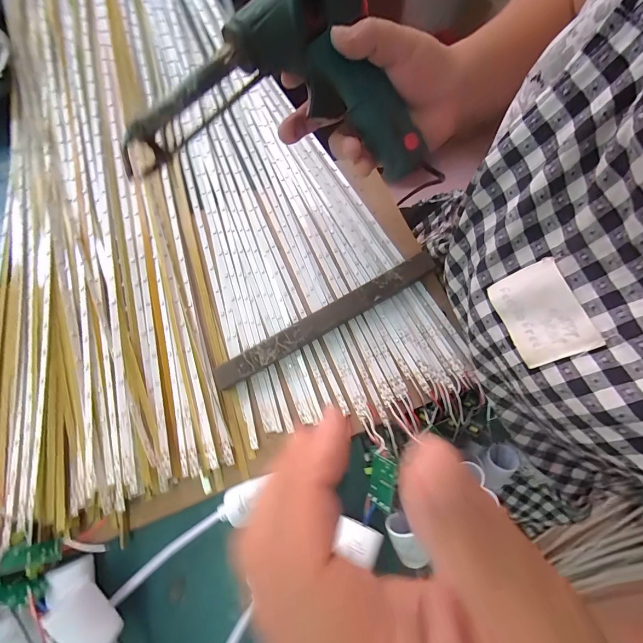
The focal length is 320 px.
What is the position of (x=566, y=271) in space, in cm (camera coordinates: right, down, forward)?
(14.3, -2.9, 19.0)

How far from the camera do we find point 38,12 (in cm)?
38.1

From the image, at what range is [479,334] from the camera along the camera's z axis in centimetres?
22.8

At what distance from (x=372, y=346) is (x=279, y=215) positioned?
0.165 meters

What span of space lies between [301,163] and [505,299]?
0.252m

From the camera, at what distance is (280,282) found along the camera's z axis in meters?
0.317

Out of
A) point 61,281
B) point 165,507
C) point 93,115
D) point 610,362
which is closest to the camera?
point 610,362

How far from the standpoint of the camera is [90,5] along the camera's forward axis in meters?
0.380

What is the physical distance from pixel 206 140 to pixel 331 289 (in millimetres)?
223

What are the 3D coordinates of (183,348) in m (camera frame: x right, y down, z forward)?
(-0.123, 0.024, 0.291)

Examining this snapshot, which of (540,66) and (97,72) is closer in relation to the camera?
(540,66)

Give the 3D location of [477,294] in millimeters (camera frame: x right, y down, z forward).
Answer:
(107, -19, 222)

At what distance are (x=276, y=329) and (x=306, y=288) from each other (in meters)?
0.049

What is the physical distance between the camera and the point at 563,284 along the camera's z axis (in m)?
0.184

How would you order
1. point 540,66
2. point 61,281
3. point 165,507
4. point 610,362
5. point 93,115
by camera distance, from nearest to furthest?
point 610,362
point 540,66
point 165,507
point 61,281
point 93,115

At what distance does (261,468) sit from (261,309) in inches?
5.47

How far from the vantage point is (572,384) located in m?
0.179

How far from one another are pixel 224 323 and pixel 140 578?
0.208 metres

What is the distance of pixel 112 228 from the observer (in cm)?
31.7

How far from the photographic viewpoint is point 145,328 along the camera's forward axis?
0.297m

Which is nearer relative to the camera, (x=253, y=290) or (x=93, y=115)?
(x=253, y=290)

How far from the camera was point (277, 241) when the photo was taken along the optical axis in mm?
328
